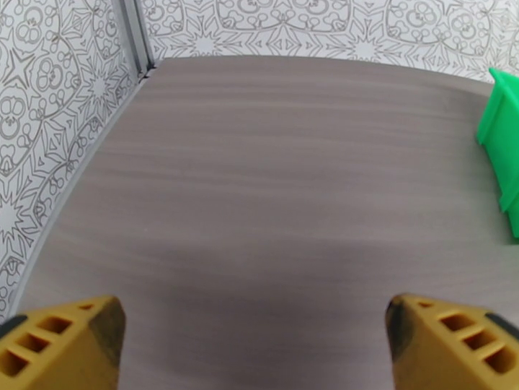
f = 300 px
The green bin @ (x=500, y=131) sits 28.9 cm from the gripper's fingertips.
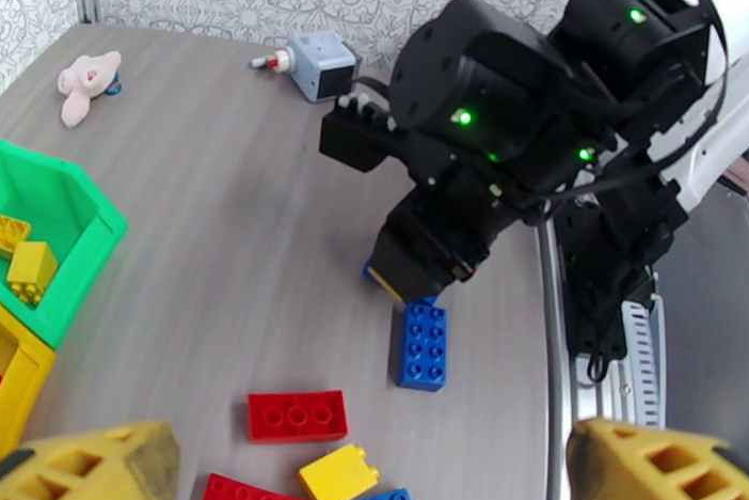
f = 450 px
The small red lego @ (x=279, y=417) sits 20.1 cm from the gripper's fingertips.
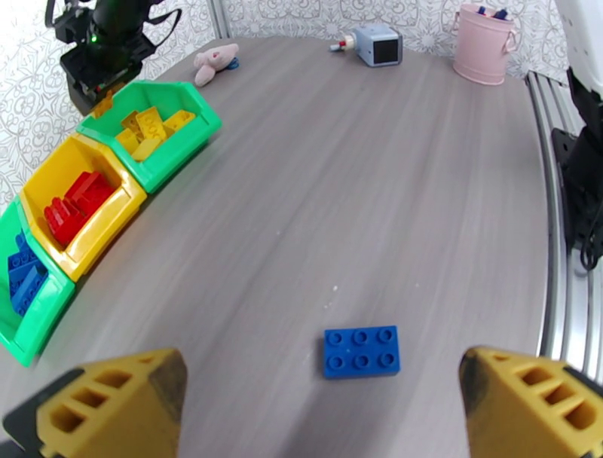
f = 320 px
The yellow bin @ (x=80, y=154) sits 42.0 cm from the gripper's fingertips.
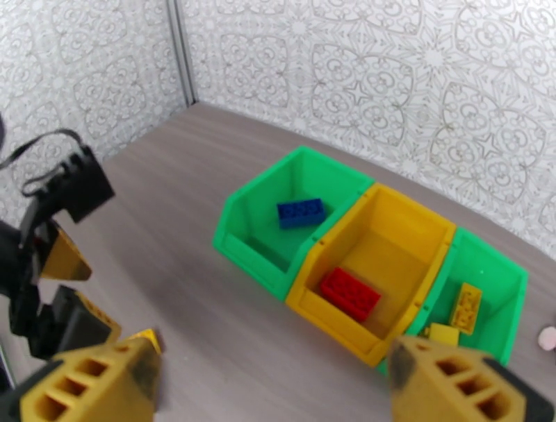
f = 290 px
The yellow bin @ (x=388, y=241) sits 32.4 cm from the gripper's fingertips.
